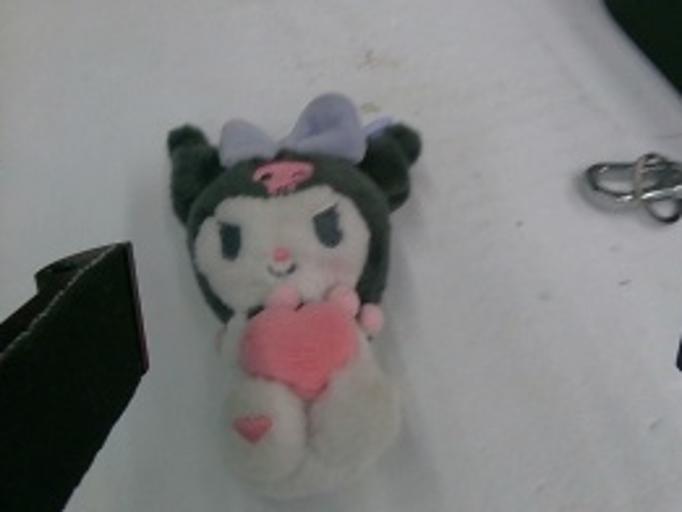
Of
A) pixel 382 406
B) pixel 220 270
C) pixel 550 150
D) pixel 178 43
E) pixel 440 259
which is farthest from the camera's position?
pixel 178 43

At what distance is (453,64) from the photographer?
26.9 centimetres

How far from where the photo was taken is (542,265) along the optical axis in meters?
0.21

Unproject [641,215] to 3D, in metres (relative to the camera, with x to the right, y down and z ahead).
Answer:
(0.123, -0.017, 0.229)

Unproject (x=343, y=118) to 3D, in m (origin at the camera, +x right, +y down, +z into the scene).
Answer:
(0.001, -0.045, 0.185)

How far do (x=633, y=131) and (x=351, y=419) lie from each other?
19.8 centimetres

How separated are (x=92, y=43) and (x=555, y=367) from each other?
0.819ft

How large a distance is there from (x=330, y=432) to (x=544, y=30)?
9.45 inches

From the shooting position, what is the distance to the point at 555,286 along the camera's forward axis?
211 mm

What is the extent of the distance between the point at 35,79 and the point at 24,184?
0.06 metres

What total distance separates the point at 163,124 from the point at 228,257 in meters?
0.11

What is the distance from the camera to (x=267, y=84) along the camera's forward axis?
0.26 metres

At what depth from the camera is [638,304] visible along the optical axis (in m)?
0.21

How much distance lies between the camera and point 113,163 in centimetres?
23.5

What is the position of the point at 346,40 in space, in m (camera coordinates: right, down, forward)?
(0.003, -0.106, 0.275)

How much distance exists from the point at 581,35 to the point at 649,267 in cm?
13.4

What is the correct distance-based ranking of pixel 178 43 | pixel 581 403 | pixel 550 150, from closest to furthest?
pixel 581 403 → pixel 550 150 → pixel 178 43

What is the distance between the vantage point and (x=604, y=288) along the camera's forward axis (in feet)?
0.69

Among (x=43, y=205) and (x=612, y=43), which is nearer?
(x=43, y=205)

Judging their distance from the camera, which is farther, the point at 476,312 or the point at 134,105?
the point at 134,105

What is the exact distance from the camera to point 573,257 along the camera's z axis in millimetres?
218

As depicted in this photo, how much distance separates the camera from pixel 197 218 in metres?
0.17

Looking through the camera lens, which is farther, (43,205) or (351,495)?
(43,205)
